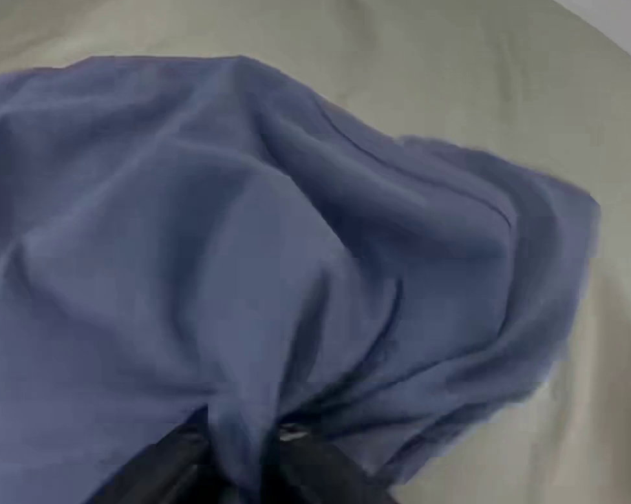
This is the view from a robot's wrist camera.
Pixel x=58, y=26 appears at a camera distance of 20.4 cm.
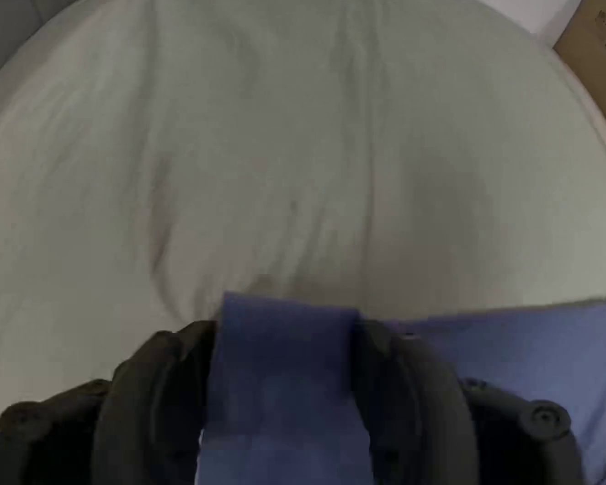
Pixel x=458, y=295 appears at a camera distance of 11.9 cm.
